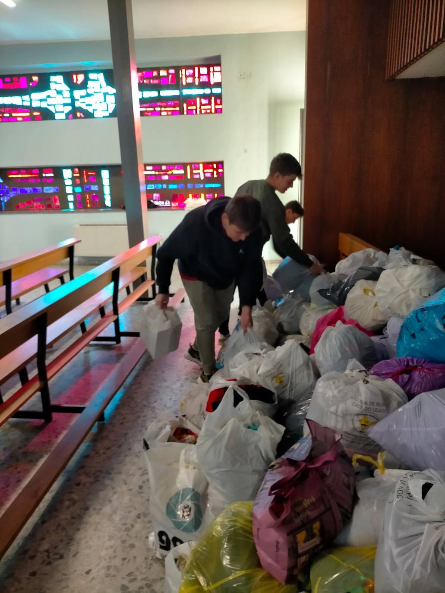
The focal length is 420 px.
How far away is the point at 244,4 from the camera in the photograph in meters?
4.61

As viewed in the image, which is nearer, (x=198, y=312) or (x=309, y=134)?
(x=198, y=312)

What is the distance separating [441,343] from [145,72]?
19.5 ft

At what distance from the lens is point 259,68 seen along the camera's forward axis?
18.4ft

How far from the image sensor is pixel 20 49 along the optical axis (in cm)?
586

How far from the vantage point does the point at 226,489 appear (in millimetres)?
1205

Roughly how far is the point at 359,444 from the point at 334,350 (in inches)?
20.0

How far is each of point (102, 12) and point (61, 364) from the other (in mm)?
4351

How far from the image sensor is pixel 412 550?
2.46 ft

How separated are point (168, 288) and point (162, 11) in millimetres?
3970

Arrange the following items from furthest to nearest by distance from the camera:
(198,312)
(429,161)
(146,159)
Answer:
(146,159) → (429,161) → (198,312)

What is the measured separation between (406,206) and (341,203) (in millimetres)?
501

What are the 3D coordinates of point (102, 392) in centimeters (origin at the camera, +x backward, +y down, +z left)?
(-234, 53, 66)

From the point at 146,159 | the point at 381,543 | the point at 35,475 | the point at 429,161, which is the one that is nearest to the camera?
the point at 381,543

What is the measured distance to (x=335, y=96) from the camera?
318 cm

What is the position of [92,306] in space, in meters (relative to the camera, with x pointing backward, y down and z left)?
(-2.99, 0.07, 0.92)

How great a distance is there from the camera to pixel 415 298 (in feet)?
5.74

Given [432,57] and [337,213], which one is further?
[337,213]

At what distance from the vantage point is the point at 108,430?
2.19 meters

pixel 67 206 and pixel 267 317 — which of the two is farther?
pixel 67 206

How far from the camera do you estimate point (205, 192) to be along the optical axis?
6359 millimetres

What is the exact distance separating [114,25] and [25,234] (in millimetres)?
3634

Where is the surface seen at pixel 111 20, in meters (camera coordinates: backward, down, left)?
(-3.84, -2.51, 1.01)
